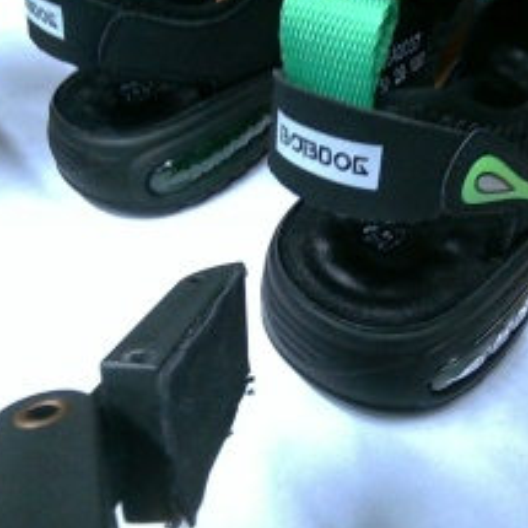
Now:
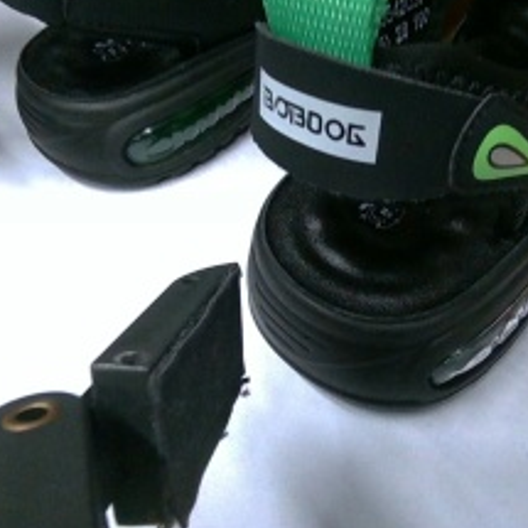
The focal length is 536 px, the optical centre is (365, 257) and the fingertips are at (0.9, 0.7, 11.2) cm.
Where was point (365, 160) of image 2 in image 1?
[368, 187]
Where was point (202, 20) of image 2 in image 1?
[219, 64]
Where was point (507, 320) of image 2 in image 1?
[498, 331]
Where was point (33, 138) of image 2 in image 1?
[62, 171]
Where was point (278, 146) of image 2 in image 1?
[292, 175]
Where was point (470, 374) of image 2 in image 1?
[465, 381]
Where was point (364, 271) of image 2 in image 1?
[368, 287]
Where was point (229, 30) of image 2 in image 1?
[243, 73]
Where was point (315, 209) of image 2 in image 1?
[323, 232]
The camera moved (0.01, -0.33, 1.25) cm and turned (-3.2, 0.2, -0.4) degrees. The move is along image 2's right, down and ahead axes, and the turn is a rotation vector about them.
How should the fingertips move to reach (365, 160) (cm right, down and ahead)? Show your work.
Same point in image 1: (368, 187)
Lens distortion: small
Without the rotation = (368, 187) rotated by (3.2, -0.2, 0.4) degrees = (367, 156)
Parallax in y = 156 - 160 = -4 px, too small to triangulate
Depth ≈ 9.0 cm
Right of the camera = (x - centre x) · depth / focal length = (365 - 365) · 9.0 / 536 = 0.0 cm
Down from the camera = (y - centre y) · depth / focal length = (160 - 257) · 9.0 / 536 = -1.6 cm
Offset = (right, down, depth) - fingertips = (0.0, -1.6, 9.0) - (0.9, 0.7, 11.2) = (-0.9, -2.3, -2.2) cm
Between the fingers? no
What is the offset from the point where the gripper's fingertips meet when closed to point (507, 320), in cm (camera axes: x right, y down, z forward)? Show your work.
Same point in image 1: (498, 331)
Lens distortion: small
Without the rotation = (498, 331) rotated by (3.2, -0.2, 0.4) degrees = (495, 302)
Parallax in y = 302 - 320 = -18 px
Pixels from centre = 302 - 257 = 45 px
Depth = (focal length · move down - pixels from centre · move ahead) / parallax = (536 · (-0.33) - 45 · 1.25) / (-18) = (-176.88 - 56.25) / (-18) = -233.13 / (-18) = 13.0 cm
Right of the camera = (x - centre x) · depth / focal length = (507 - 365) · 13.0 / 536 = 3.4 cm
Down from the camera = (y - centre y) · depth / focal length = (320 - 257) · 13.0 / 536 = 1.5 cm
Offset = (right, down, depth) - fingertips = (3.4, 1.5, 13.0) - (0.9, 0.7, 11.2) = (2.5, 0.8, 1.8) cm
Between the fingers? maybe
